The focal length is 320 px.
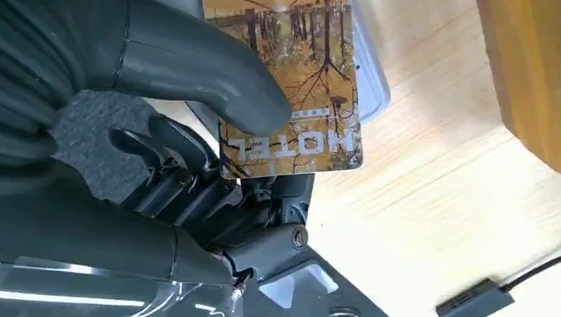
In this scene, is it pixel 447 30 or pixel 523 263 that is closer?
pixel 447 30

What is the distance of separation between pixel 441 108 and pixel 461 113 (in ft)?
0.051

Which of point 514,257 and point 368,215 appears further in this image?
point 514,257

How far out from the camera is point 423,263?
12.43 inches

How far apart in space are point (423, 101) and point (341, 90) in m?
0.113

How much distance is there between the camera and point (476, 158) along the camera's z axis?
23.6 centimetres

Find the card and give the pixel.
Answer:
[292,82]

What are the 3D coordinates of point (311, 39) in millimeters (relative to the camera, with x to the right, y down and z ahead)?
(11, -40, 110)

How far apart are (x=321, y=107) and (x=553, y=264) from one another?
393 millimetres

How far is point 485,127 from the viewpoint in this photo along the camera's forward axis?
0.722ft

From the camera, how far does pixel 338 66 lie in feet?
0.366

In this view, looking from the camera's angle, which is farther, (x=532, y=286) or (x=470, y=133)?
(x=532, y=286)

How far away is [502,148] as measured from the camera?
0.233 meters

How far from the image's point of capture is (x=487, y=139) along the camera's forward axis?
0.745 ft

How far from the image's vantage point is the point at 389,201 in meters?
0.251

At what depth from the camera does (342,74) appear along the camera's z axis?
112 mm

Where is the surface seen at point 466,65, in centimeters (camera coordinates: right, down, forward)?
(11.0, -5.5, 19.1)

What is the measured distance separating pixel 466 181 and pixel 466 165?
0.057 ft
